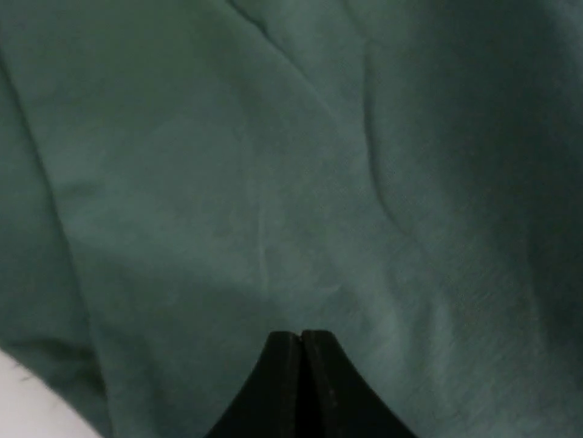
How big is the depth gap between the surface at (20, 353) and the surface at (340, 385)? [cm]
about 7.1 centimeters
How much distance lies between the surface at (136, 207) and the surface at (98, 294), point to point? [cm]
about 2.8 centimeters
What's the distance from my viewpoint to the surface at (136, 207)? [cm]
about 16.0 centimeters
